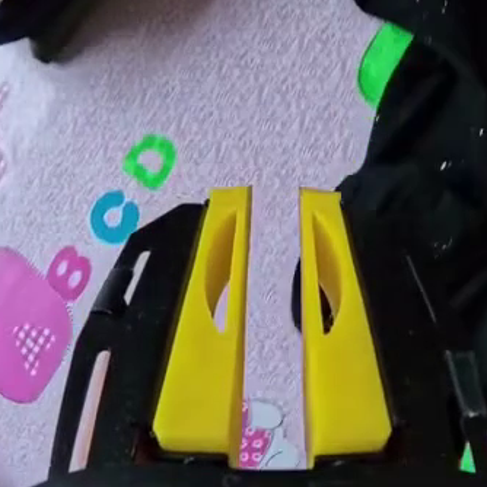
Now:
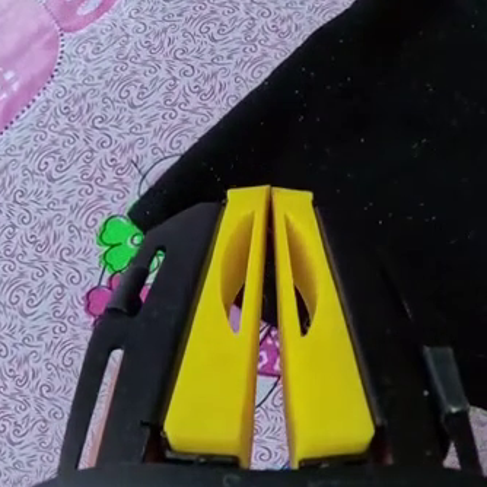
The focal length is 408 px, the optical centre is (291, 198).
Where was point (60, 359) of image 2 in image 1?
hidden
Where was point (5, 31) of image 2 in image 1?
[30, 299]
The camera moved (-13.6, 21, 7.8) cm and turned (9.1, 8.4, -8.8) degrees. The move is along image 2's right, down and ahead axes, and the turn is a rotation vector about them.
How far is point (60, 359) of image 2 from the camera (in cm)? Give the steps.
Same point in image 1: hidden, so can't triangulate
Estimated depth ≈ 17.7 cm
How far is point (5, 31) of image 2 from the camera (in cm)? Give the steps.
Same point in image 1: (30, 299)
Lens distortion: too large to triangulate
Estimated depth ≈ 20.9 cm
